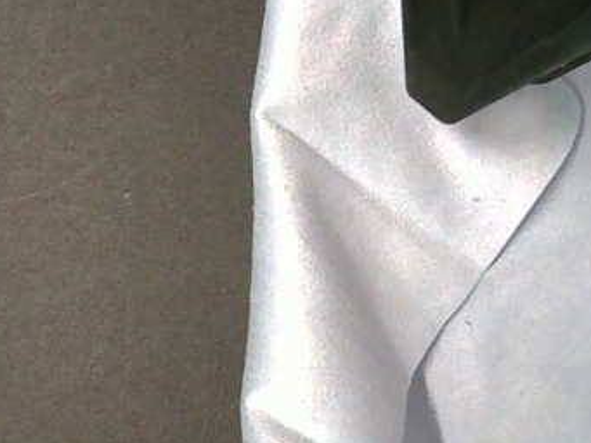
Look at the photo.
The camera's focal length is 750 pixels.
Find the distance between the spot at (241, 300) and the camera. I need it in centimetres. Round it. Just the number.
15
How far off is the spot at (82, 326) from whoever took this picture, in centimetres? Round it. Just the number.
15
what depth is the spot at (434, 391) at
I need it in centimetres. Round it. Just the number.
14
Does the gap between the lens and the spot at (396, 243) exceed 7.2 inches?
No
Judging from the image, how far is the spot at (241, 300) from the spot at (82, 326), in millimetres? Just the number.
34
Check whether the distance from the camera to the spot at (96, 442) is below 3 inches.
No
